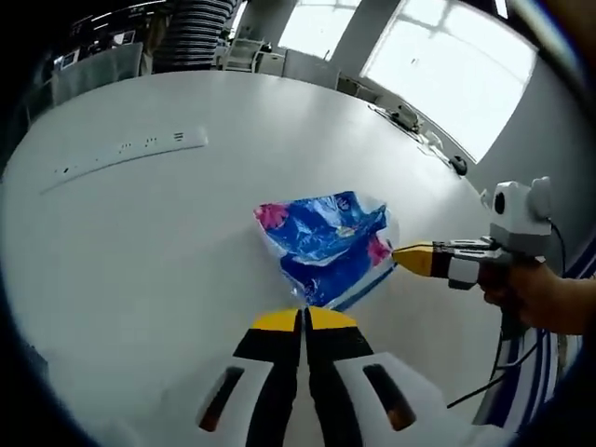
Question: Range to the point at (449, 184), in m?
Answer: approximately 0.587 metres

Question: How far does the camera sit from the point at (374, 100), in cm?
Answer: approximately 184.6 centimetres

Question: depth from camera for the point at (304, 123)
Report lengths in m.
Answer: approximately 0.375 metres

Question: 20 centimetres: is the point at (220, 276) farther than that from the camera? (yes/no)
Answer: no

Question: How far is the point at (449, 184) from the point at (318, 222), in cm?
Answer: approximately 70.1 centimetres

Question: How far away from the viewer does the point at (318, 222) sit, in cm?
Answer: approximately 16.4 centimetres

